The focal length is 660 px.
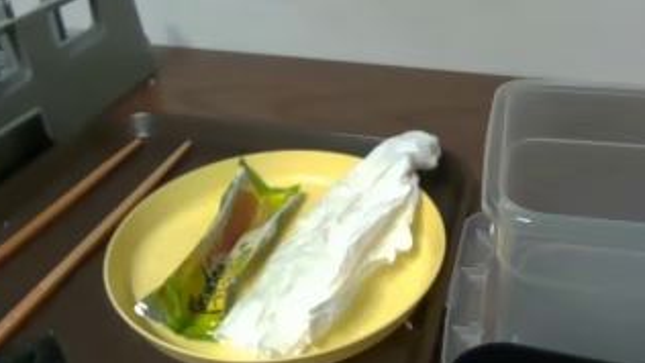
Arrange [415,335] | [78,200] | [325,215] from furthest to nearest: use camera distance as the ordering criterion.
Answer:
1. [78,200]
2. [325,215]
3. [415,335]

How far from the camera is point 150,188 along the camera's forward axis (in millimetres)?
462

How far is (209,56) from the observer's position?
0.673 metres

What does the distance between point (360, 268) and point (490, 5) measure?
1.031ft

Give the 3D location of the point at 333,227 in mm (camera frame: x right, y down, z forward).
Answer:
(7, 26, 382)

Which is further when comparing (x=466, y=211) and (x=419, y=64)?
(x=419, y=64)

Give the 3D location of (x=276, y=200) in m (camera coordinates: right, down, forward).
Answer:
(-0.028, 0.012, 0.430)

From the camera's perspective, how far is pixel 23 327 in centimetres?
35.9

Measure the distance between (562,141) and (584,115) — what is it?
19 mm

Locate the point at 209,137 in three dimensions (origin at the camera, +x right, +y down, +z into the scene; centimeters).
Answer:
(-8.5, -3.4, 51.8)

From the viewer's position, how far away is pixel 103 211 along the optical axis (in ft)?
1.465

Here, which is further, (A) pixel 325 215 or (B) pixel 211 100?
(B) pixel 211 100

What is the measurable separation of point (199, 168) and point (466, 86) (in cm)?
24.8

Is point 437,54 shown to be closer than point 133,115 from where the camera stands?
No

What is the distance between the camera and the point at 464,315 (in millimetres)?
342

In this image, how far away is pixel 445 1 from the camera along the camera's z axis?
58.1 centimetres

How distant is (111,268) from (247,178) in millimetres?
108

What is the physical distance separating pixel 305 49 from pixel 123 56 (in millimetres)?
167

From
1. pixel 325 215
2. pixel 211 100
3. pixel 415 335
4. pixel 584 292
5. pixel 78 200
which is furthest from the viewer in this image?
pixel 211 100

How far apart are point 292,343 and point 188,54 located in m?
0.428

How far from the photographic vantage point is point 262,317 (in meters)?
0.342

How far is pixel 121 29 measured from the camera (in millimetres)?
599

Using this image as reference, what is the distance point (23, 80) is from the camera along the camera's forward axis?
49.7 centimetres
